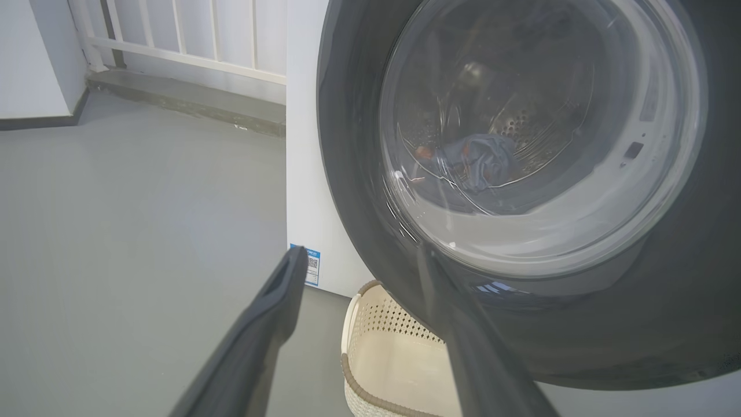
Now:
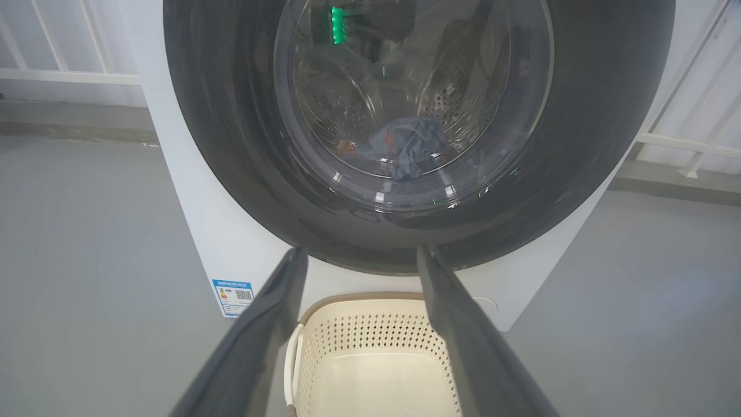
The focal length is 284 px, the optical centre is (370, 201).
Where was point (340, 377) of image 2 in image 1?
[378, 354]
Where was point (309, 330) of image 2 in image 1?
[363, 302]
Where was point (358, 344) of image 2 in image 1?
[398, 329]
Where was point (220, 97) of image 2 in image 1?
[346, 95]
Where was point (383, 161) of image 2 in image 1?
[454, 170]
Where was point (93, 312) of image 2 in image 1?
[183, 253]
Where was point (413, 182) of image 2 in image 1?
[477, 193]
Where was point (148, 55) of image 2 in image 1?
[299, 56]
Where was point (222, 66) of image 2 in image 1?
[354, 73]
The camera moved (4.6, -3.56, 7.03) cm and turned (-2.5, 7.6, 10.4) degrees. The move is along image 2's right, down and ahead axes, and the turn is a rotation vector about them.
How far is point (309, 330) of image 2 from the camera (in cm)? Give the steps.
Match in image 1: (363, 302)
Lens distortion: small
Without the rotation = (363, 302) rotated by (2.5, -7.6, -10.4) degrees = (343, 292)
Disparity in y = 292 - 330 = -38 px
Pixels from centre = 292 - 201 = 91 px
Depth = (focal length * move down - pixels from centre * move ahead) / disparity = (284 * (-3.56) - 91 * 7.03) / (-38) = (-1011.04 - 639.73) / (-38) = -1650.77 / (-38) = 43.4 cm
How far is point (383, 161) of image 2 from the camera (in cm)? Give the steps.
Match in image 1: (454, 170)
Lens distortion: small
Without the rotation = (454, 170) rotated by (2.5, -7.6, -10.4) degrees = (407, 147)
Disparity in x = 407 - 383 = 24 px
Pixels from centre = 407 - 370 = 37 px
Depth = (focal length * move right - pixels from centre * move ahead) / disparity = (284 * 4.6 - 37 * 7.03) / 24 = (1306.4 - 260.11) / 24 = 1046.29 / 24 = 43.6 cm
